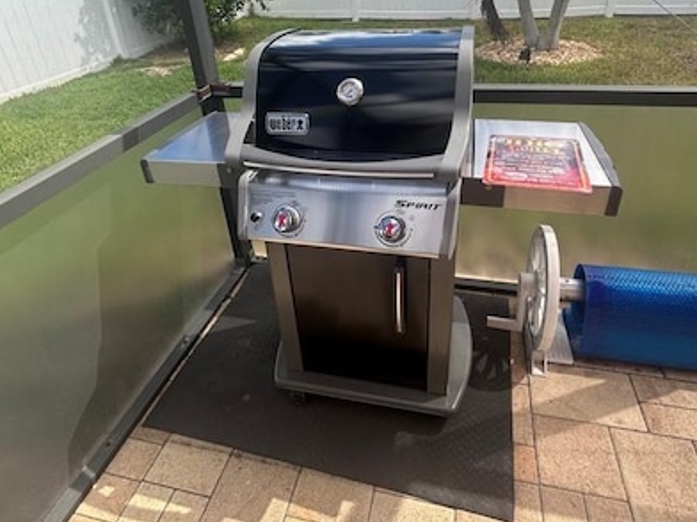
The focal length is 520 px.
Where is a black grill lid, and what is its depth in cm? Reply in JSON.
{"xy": [360, 102], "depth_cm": 147.6}
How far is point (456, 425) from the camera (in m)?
1.984
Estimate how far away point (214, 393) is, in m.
2.168
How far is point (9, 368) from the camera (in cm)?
161.2
